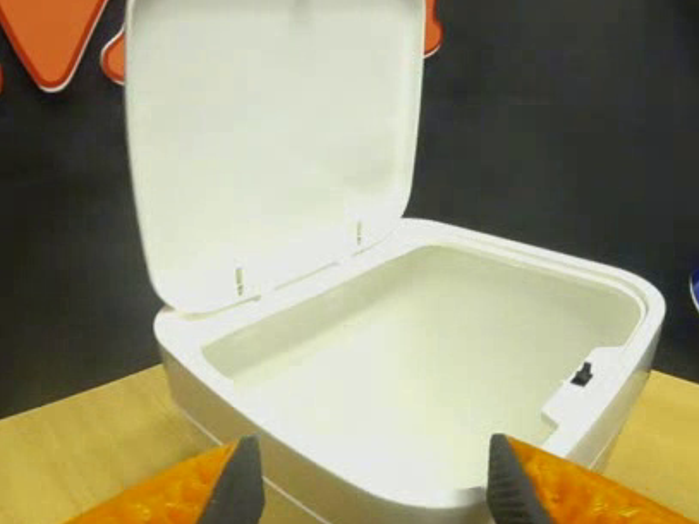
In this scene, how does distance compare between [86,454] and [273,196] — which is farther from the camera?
[86,454]

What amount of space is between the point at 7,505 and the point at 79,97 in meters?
0.46

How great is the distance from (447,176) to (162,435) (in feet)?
1.99

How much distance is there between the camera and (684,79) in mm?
743

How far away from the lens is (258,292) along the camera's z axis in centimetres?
30.5

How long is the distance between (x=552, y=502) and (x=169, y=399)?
56.8 cm

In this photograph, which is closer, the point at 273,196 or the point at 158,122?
the point at 158,122

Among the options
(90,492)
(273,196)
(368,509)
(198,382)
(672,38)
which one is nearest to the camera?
(368,509)

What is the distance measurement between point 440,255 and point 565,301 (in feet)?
0.30

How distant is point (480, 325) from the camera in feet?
1.19

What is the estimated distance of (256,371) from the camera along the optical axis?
30.6cm

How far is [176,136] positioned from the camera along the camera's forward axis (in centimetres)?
23.9

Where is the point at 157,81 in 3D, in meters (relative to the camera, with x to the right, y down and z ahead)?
(-0.086, -0.088, 0.219)

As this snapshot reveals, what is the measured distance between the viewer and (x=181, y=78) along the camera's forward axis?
0.742ft

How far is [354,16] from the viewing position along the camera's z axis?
276 mm

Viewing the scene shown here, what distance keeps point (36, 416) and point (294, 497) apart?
497mm

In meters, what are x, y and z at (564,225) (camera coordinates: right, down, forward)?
(0.408, -0.073, 0.987)

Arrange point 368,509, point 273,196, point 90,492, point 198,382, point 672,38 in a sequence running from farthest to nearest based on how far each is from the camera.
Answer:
point 672,38 > point 90,492 > point 273,196 > point 198,382 > point 368,509

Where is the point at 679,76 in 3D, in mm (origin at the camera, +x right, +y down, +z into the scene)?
(550, -340, 748)

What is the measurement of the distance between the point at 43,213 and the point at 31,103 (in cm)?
11.9

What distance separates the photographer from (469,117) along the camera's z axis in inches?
33.33

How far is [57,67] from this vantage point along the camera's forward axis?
0.41 metres
